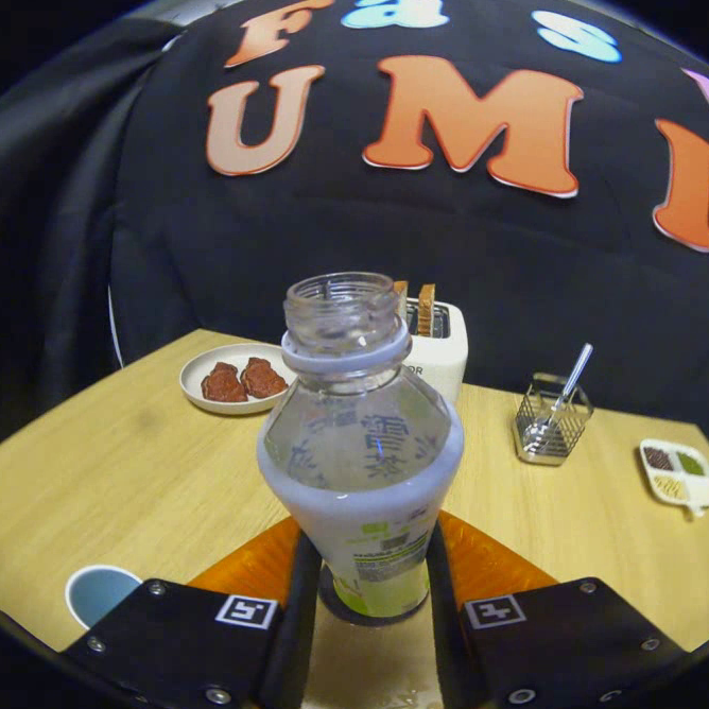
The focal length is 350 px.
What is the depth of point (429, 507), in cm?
8.6
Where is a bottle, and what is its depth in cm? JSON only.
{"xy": [360, 436], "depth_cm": 7.9}
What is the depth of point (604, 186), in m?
0.373
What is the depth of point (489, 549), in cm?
10.4
